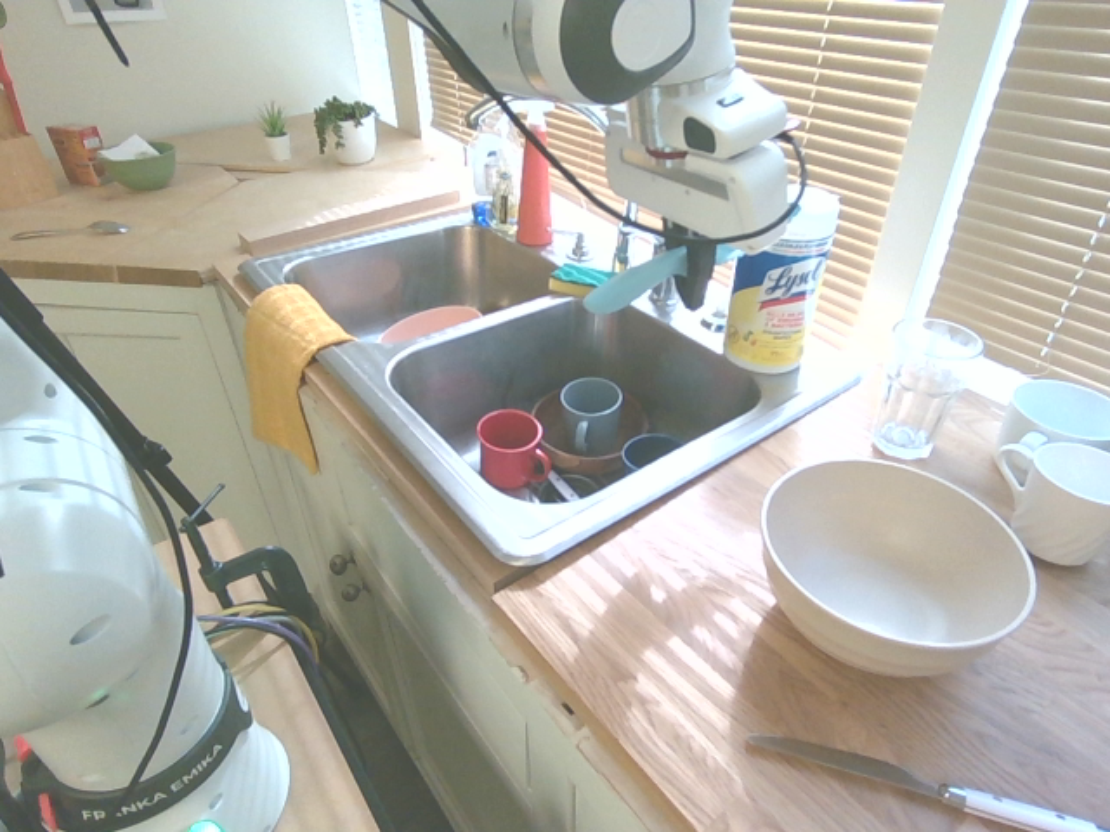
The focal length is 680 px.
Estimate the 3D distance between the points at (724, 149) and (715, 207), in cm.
6.5
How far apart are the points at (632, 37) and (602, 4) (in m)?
0.027
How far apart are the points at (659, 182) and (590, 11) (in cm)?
20.6
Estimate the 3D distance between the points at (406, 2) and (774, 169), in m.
0.279
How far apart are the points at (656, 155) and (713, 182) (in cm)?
5.5
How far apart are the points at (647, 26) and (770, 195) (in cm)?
15.3
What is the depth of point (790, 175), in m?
0.506
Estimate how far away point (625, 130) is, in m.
0.598
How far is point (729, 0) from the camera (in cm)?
47.0
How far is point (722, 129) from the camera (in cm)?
48.1
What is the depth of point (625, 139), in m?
0.605
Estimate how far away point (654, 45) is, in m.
0.429
